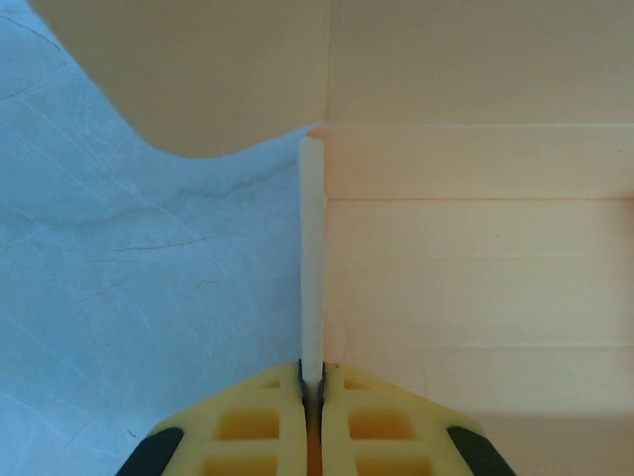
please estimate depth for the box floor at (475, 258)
The depth is 123 mm.
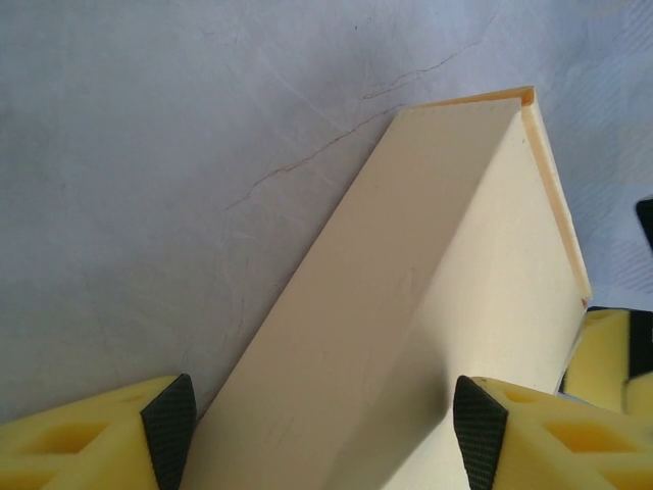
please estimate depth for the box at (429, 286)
The depth is 85 mm.
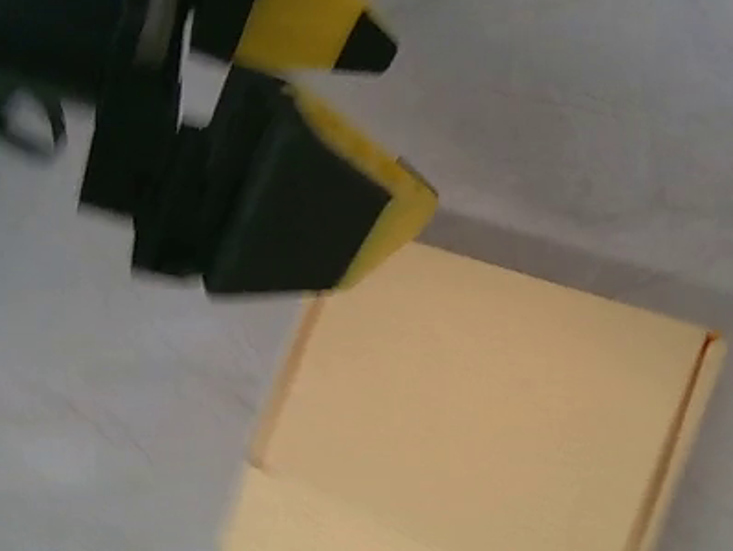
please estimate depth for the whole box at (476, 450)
The depth is 247 mm.
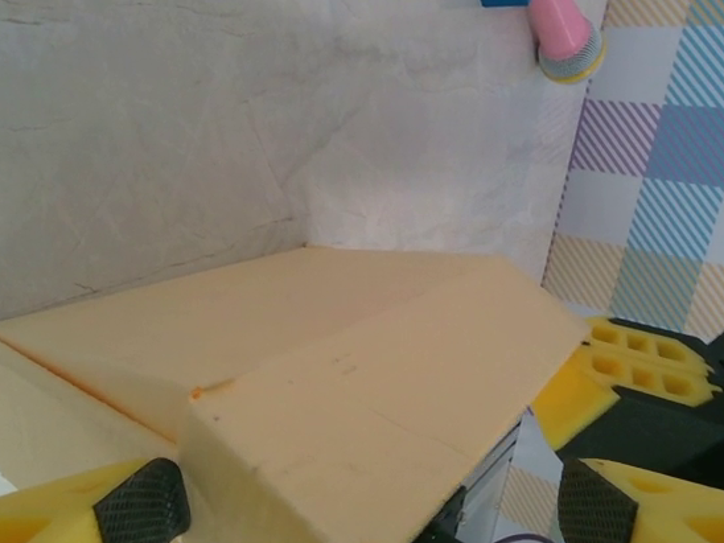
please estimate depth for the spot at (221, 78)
The depth is 194 mm.
